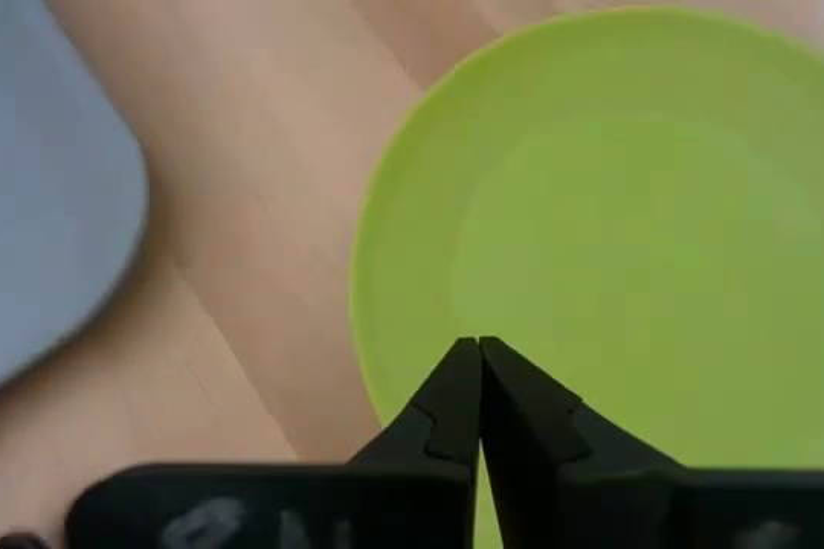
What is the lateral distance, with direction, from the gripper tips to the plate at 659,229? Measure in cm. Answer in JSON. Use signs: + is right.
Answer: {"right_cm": 9.0}
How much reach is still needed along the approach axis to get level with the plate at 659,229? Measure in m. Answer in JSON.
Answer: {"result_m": 0.115}
